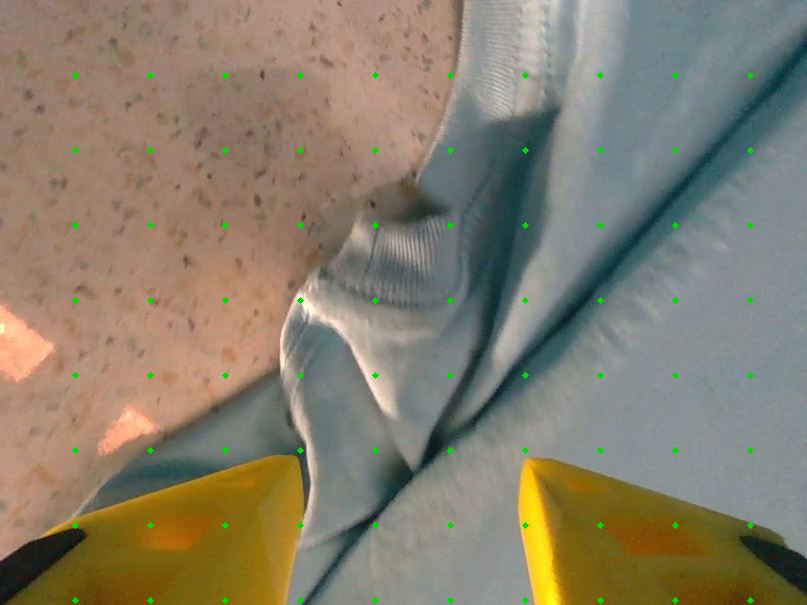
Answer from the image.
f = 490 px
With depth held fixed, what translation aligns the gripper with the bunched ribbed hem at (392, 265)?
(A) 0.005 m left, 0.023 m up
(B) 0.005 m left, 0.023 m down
A
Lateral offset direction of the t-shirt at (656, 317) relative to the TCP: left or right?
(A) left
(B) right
B
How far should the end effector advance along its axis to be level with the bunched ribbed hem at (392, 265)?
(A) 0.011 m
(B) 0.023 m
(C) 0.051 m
C
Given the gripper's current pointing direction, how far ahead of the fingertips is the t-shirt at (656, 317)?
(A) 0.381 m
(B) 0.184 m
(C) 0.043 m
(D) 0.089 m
D
